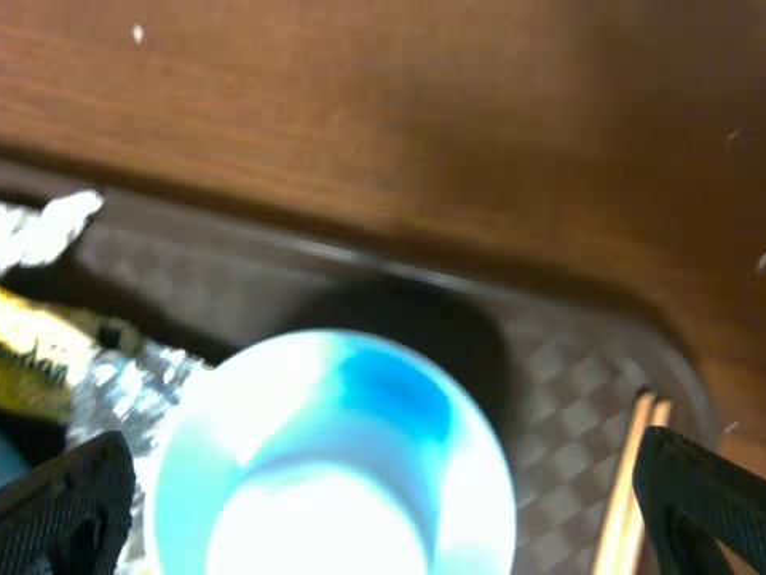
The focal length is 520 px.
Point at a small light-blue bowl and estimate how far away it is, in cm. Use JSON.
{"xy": [332, 470], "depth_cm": 13.0}
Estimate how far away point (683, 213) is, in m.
0.214
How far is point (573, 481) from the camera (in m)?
0.209
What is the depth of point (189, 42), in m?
0.238
